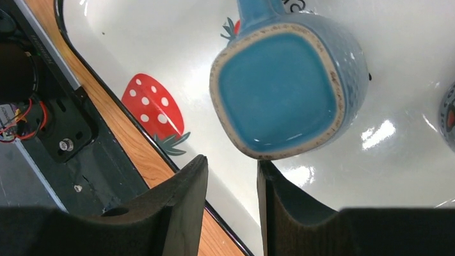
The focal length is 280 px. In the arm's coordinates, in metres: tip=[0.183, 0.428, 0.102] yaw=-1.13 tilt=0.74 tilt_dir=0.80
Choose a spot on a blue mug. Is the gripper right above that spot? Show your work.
Blue mug: at (289, 79)
Where the gripper would land: (264, 133)
Offset right in the image: about 0.031 m
Offset up in the image: about 0.044 m
Image right, in the arm's axes = (cos(yaw), sin(yaw)) = (cos(-1.13), sin(-1.13)) = (0.427, -0.904)
Image up, in the arm's axes = (-sin(yaw), cos(yaw)) = (0.904, 0.427)
Move = offset right * image right + offset up * image up = 0.031 * (0.427, -0.904) + 0.044 * (0.904, 0.427) = (0.053, -0.009) m
Goal = tip + move = (0.183, 0.428) + (0.053, -0.009) = (0.236, 0.419) m
Length of the move = sqrt(0.053^2 + (-0.009)^2) = 0.054 m
Lined up (within 0.02 m)? 0.054 >= 0.02, so no
